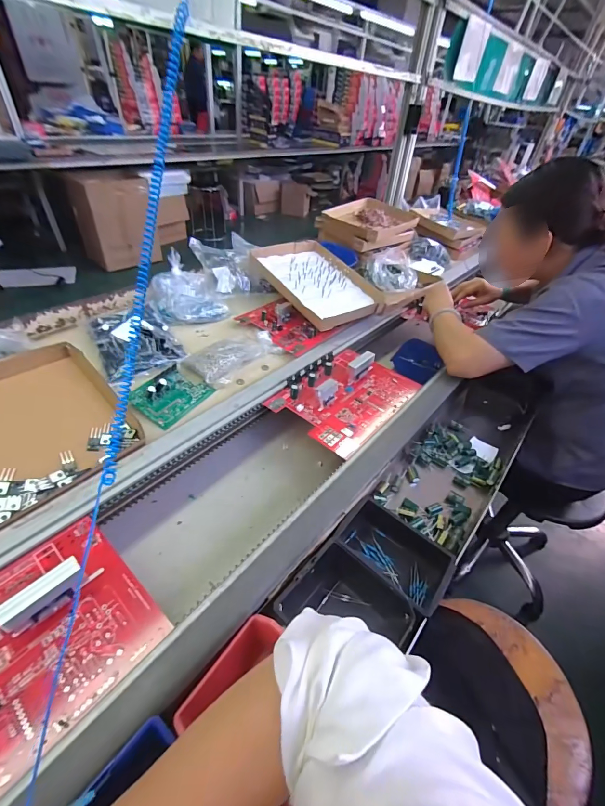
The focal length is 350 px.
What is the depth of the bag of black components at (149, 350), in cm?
72.6
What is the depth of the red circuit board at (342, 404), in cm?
70.8
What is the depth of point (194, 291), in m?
0.794
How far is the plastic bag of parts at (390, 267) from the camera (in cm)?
111.8
